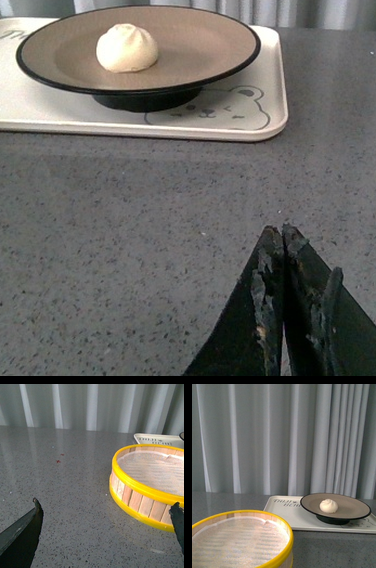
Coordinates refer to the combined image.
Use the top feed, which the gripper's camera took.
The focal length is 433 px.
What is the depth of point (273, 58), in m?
0.515
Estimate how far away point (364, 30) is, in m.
0.646
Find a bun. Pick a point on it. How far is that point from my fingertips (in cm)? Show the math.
Where the fingertips would meet: pixel (269, 237), depth: about 10.0 cm
Bun: pixel (126, 48), depth: about 40.6 cm
Forward = object depth - fingertip depth = 40.6 - 10.0 = 30.6 cm
Right of the fingertips: about -11.1 cm
Down from the fingertips: about -11.0 cm
Total distance = sqrt(forward^2 + right^2 + down^2) = sqrt(30.6^2 + (-11.1)^2 + (-11.0)^2) = 34.4 cm
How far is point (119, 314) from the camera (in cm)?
22.2
